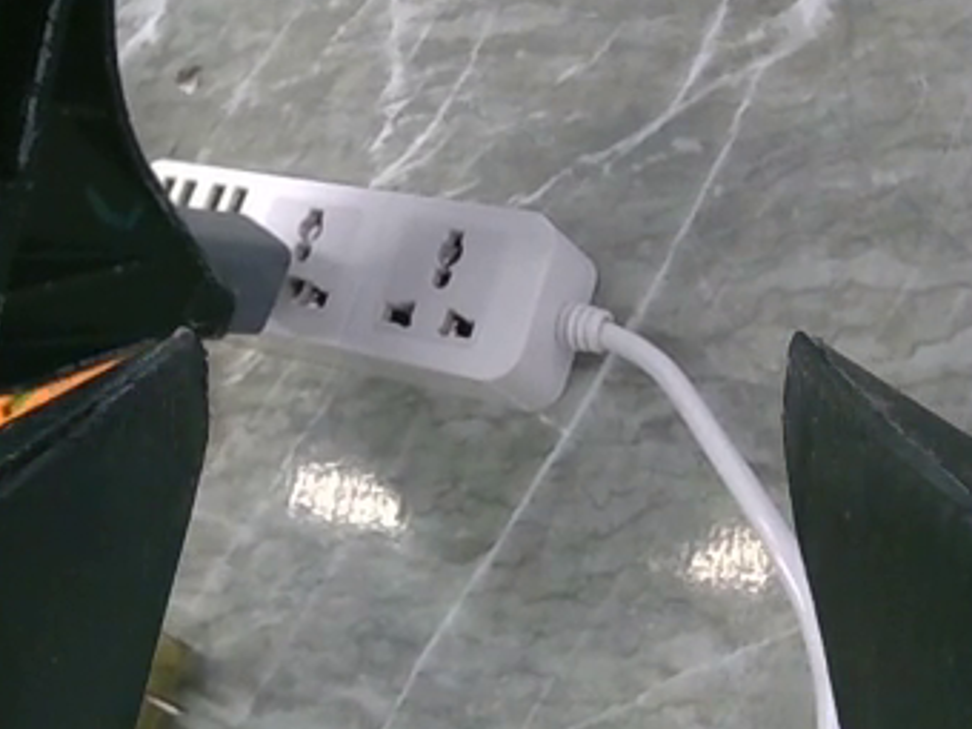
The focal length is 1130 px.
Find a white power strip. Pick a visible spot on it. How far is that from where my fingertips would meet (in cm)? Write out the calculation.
Where the fingertips would meet: pixel (486, 368), depth ≈ 14.9 cm
White power strip: pixel (413, 290), depth ≈ 31.3 cm
Forward = object depth - fingertip depth = 31.3 - 14.9 = 16.4 cm
Right of the fingertips ≈ -2.6 cm
Down from the fingertips ≈ -0.1 cm
Straight-line distance = sqrt(forward^2 + right^2 + down^2) = sqrt(16.4^2 + (-2.6)^2 + (-0.1)^2) = 16.6 cm
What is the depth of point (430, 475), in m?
0.322
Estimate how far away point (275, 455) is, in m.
0.346
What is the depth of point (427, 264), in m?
0.315
